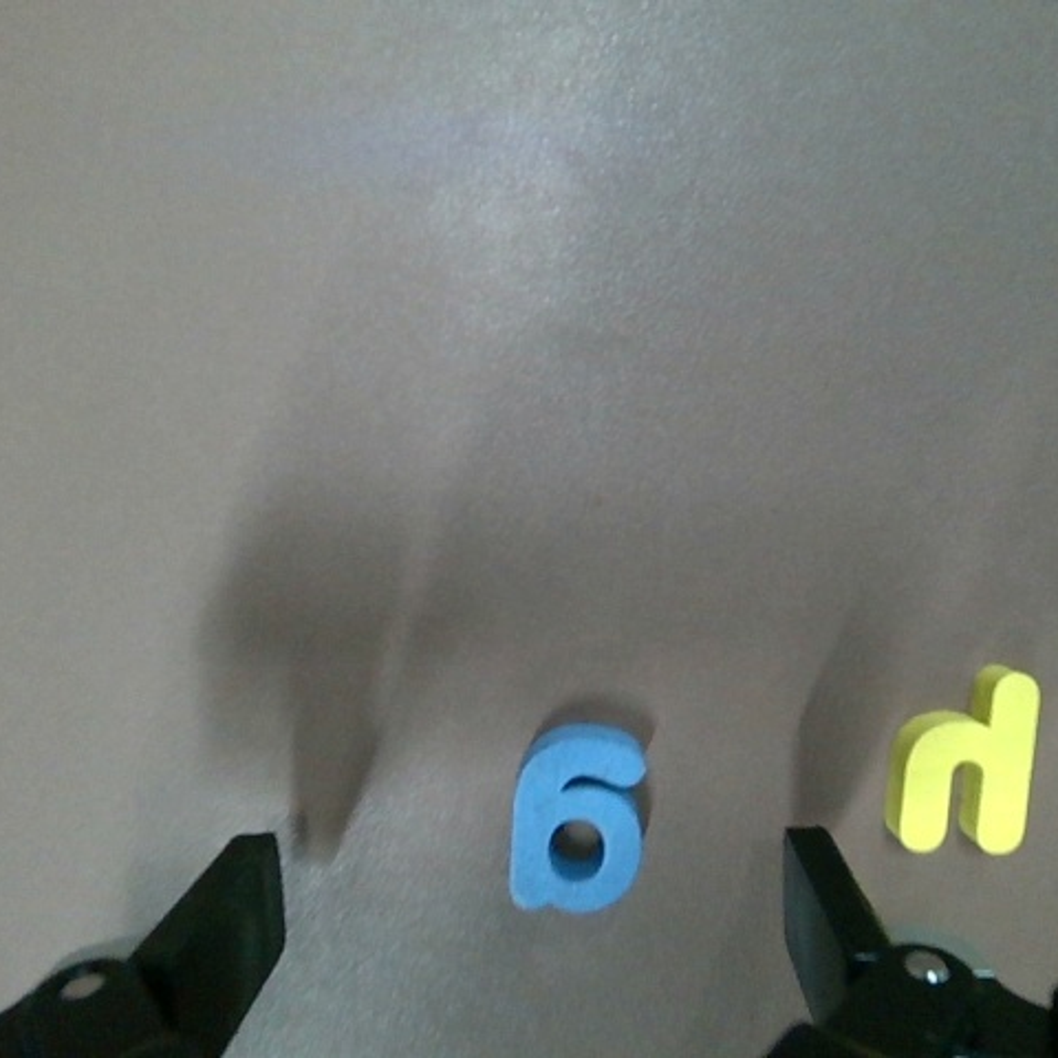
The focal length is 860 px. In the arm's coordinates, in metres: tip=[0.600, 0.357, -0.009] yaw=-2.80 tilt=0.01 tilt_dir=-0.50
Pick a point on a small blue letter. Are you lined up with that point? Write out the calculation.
Small blue letter: at (578, 772)
Going straight down, the gripper lands at: (534, 843)
Offset right in the image ≈ 0.009 m
Offset up in the image ≈ 0.019 m
Image right, in the arm's axes = (cos(yaw), sin(yaw)) = (cos(-2.80), sin(-2.80)) = (-0.942, -0.335)
Image up, in the arm's axes = (-sin(yaw), cos(yaw)) = (0.335, -0.942)
Move = offset right · image right + offset up · image up = 0.009 · (-0.942, -0.335) + 0.019 · (0.335, -0.942) = (-0.002, -0.021) m
Goal = tip + move = (0.600, 0.357) + (-0.002, -0.021) = (0.598, 0.336) m
Length of the move = √((-0.002)² + (-0.021)²) = 0.021 m
Lined up (within 0.02 m)? 0.021 ≥ 0.02, so no
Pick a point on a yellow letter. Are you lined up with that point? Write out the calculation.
Yellow letter: at (995, 739)
Going straight down, the gripper lands at: (534, 843)
Offset right in the image ≈ 0.083 m
Offset up in the image ≈ 0.024 m
Image right, in the arm's axes = (cos(yaw), sin(yaw)) = (cos(-2.80), sin(-2.80)) = (-0.942, -0.335)
Image up, in the arm's axes = (-sin(yaw), cos(yaw)) = (0.335, -0.942)
Move = offset right · image right + offset up · image up = 0.083 · (-0.942, -0.335) + 0.024 · (0.335, -0.942) = (-0.070, -0.050) m
Goal = tip + move = (0.600, 0.357) + (-0.070, -0.050) = (0.530, 0.307) m
Length of the move = √((-0.070)² + (-0.050)²) = 0.086 m
Lined up (within 0.02 m)? 0.086 ≥ 0.02, so no
